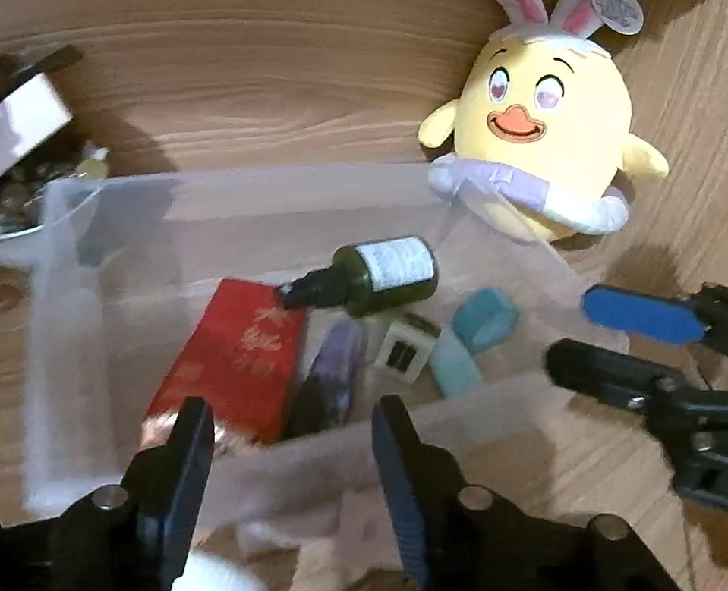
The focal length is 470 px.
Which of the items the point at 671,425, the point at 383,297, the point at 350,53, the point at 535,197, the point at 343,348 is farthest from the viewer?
the point at 350,53

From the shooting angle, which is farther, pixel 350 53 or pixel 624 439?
pixel 350 53

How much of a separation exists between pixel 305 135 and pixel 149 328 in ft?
0.697

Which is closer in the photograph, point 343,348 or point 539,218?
point 343,348

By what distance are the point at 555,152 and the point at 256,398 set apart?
265 millimetres

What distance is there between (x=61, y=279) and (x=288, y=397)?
0.122m

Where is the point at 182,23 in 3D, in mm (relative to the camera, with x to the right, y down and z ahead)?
(-115, -184, 256)

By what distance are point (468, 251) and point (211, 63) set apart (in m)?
0.223

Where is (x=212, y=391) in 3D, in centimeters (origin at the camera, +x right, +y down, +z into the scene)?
(-6.4, 4.1, 18.8)

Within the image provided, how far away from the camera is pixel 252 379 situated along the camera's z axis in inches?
8.22

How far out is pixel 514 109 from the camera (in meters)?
0.320

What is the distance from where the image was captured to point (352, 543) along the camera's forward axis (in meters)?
0.184

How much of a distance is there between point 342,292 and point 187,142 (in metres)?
0.178

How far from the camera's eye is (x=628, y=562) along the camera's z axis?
2.34 inches

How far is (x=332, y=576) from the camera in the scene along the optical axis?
171 millimetres

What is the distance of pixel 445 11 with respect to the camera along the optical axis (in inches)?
13.46

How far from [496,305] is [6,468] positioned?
274 mm

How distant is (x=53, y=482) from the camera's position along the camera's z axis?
0.099 meters

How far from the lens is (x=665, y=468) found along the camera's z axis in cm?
25.1

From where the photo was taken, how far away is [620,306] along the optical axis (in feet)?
0.609

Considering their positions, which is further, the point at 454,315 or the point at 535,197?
the point at 535,197

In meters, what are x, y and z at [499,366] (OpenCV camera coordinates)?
(0.085, 0.043, 0.281)

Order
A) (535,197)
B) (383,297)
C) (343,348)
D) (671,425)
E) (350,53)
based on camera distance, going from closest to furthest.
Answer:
1. (671,425)
2. (343,348)
3. (383,297)
4. (535,197)
5. (350,53)
